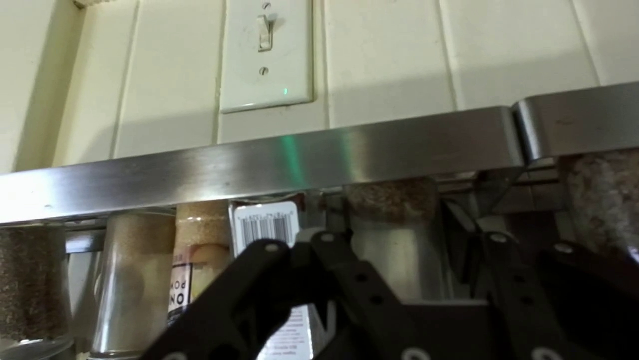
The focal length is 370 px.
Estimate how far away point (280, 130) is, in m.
0.25
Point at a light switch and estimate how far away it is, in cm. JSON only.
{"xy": [267, 51], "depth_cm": 27.0}
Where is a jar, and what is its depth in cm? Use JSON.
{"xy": [36, 336], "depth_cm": 19.9}
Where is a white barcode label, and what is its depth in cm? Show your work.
Position in the image: (265, 220)
Opposite edges: (235, 231), (298, 224)
Size in the image = sqrt((298 - 235)^2 + (231 - 224)^2) = 63 px
Actual size ≈ 3.0 cm
Depth = focal length * actual size / size in the image = 370 * 3.0 / 63 = 17.6 cm
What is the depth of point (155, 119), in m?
0.28
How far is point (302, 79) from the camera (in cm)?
25.6
